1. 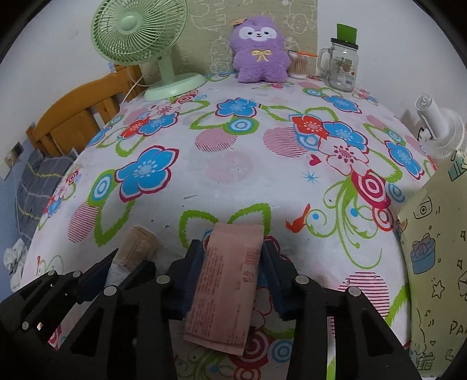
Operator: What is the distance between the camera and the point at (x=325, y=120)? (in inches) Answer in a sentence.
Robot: The depth is 9.1 in.
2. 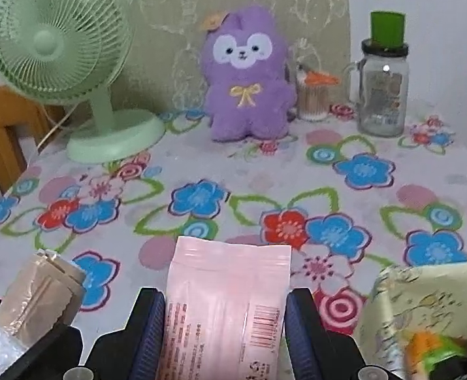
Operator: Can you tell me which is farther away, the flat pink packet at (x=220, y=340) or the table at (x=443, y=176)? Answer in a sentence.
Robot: The table is further.
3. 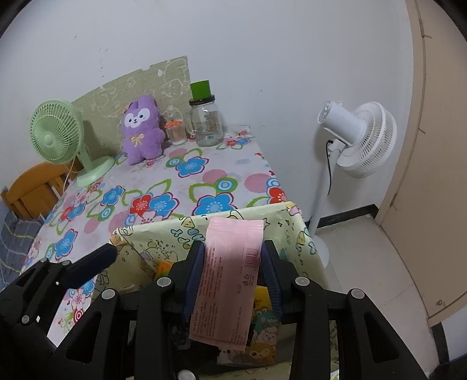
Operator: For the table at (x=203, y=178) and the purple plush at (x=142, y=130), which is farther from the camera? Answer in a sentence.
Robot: The purple plush lies farther out.
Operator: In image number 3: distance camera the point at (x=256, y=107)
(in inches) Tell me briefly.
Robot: Depth: 24.2 in.
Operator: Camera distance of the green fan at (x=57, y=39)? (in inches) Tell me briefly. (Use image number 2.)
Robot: About 18.0 in from the camera.
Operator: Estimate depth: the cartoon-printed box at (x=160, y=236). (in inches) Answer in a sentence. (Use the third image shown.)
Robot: It's 7.1 in away.
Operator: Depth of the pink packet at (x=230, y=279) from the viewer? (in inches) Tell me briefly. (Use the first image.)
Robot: 4.2 in or so.
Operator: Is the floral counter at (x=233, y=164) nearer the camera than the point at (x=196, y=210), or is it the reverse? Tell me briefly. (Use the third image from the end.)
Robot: The point at (x=196, y=210).
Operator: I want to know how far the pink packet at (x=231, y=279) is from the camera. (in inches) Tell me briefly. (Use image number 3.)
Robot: Roughly 4.2 in from the viewpoint.
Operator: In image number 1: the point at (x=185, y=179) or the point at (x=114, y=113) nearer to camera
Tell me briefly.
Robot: Closer: the point at (x=185, y=179)
